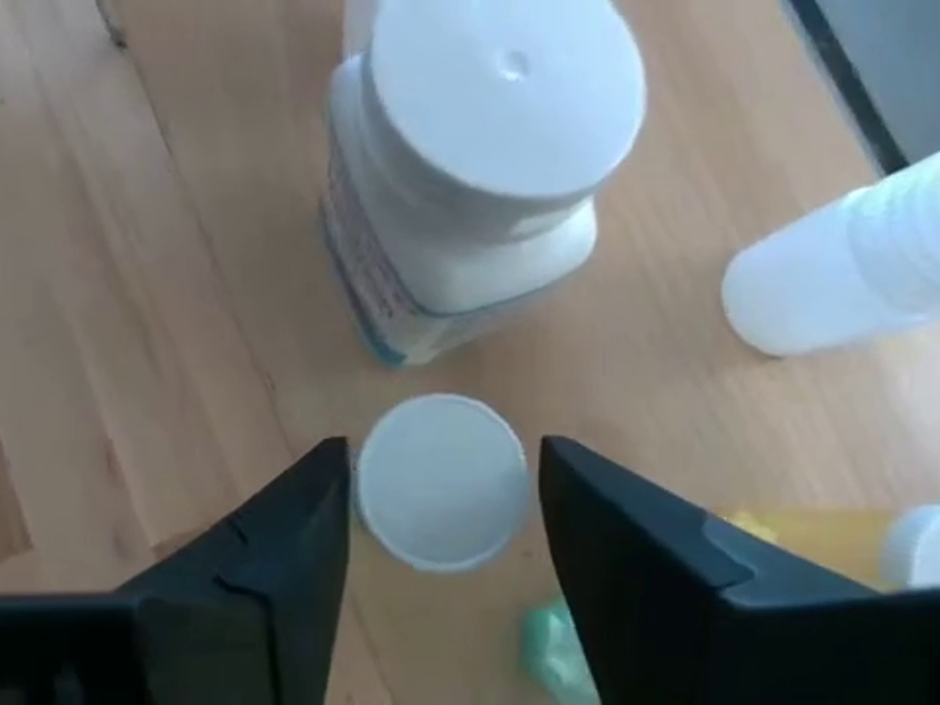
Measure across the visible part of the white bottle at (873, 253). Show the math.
Actual size ≈ 3.1 cm
Opposite edges: (854, 190), (896, 327)
Size in the image = √((896 − 854)² + (327 − 190)²) = 143 px
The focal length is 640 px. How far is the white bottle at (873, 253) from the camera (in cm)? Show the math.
Depth = focal length × actual size / size in the image = 640 × 3.1 / 143 = 13.9 cm
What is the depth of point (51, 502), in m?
0.275
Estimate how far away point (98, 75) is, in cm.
31.7
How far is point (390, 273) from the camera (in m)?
0.109
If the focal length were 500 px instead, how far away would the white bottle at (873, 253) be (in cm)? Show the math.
Depth = focal length × actual size / size in the image = 500 × 3.1 / 143 = 10.8 cm
